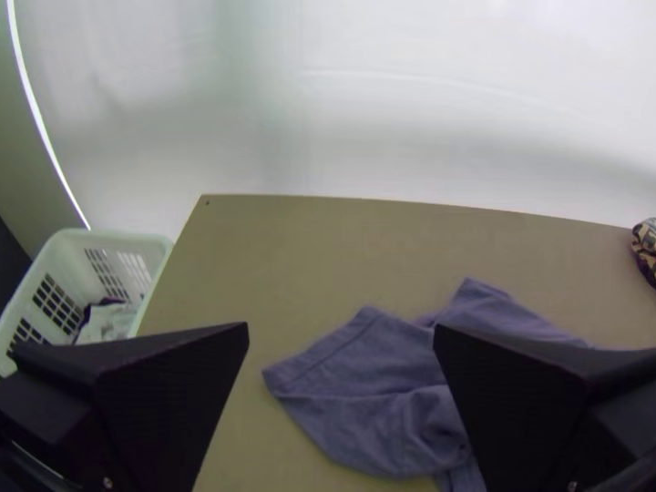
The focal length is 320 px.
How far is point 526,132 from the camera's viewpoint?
46.8cm

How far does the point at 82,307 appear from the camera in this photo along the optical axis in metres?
0.602

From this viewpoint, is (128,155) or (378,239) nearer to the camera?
(378,239)

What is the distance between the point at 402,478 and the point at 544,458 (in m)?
0.290

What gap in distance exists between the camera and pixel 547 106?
16.59 inches

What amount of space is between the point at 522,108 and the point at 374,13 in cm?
30.0

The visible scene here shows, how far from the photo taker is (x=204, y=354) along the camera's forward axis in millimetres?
77

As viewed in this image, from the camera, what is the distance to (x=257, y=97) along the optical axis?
46.4 centimetres

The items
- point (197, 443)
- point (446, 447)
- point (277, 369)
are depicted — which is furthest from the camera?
point (277, 369)

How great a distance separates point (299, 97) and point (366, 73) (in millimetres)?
114

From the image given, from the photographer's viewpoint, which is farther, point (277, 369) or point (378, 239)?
point (378, 239)

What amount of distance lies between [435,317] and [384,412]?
13.8 cm

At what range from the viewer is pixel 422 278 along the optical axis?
429 millimetres

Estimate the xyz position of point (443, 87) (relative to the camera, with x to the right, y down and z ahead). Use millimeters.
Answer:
(182, -254, 434)

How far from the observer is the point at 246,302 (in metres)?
0.409

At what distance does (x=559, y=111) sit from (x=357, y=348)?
0.542 m

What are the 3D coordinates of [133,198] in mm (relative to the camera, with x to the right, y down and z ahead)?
(-449, -112, 620)

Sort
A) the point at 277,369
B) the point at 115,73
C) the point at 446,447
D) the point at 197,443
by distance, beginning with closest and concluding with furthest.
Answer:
the point at 197,443
the point at 446,447
the point at 277,369
the point at 115,73

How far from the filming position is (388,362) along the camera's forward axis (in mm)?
331

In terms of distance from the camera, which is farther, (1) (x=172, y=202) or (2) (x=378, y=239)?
(1) (x=172, y=202)

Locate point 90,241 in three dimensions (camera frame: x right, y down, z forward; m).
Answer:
(-0.512, -0.012, 0.536)

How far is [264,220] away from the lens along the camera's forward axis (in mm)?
517

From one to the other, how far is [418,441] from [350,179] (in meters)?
0.455
